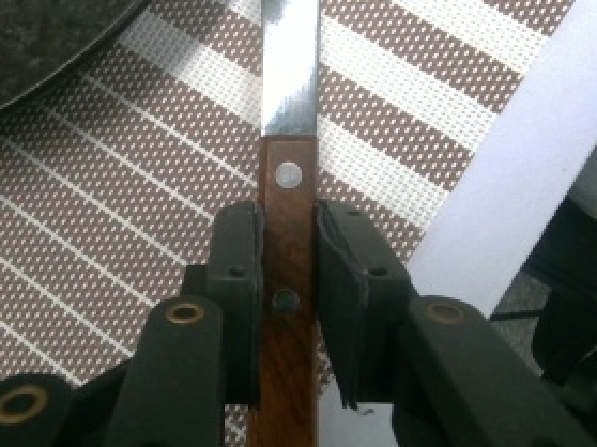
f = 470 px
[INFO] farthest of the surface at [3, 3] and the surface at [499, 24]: The surface at [499, 24].
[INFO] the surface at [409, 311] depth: 2.9 inches.
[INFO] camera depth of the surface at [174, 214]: 4.5 inches.
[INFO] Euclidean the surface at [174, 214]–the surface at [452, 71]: 3.0 inches.
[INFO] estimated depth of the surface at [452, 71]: 4.7 inches.
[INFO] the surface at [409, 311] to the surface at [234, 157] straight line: 2.4 inches.
